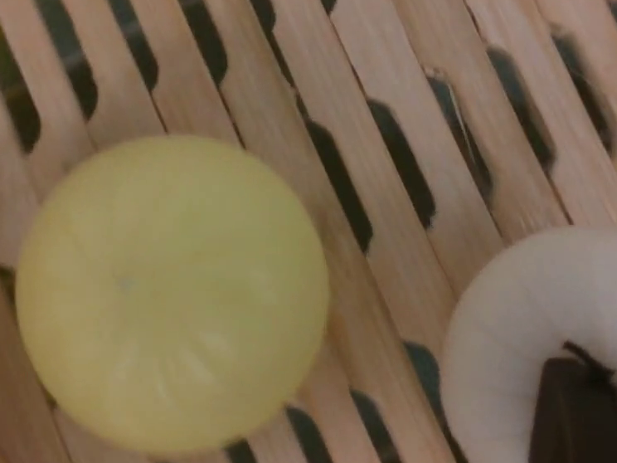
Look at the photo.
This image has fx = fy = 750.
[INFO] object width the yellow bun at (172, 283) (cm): 5.3
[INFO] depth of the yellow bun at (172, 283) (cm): 12.0
